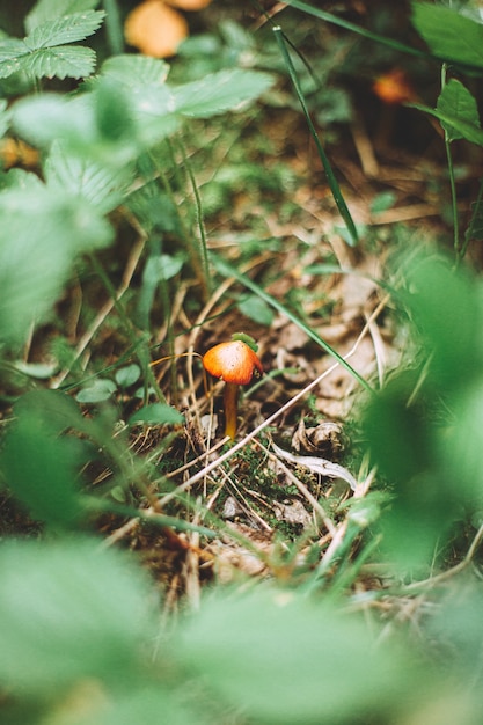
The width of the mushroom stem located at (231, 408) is 0.005 metres.
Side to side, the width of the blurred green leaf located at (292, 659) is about 0.033 metres.
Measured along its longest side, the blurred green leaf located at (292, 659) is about 0.062 metres.
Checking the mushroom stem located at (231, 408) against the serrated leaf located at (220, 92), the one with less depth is the serrated leaf.
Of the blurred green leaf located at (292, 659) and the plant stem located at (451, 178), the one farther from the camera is the plant stem.
